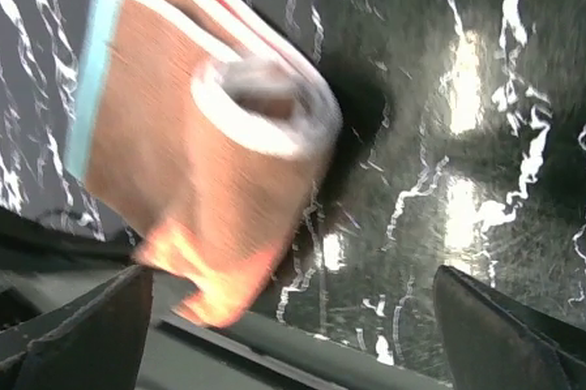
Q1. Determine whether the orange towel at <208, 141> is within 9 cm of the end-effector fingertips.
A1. yes

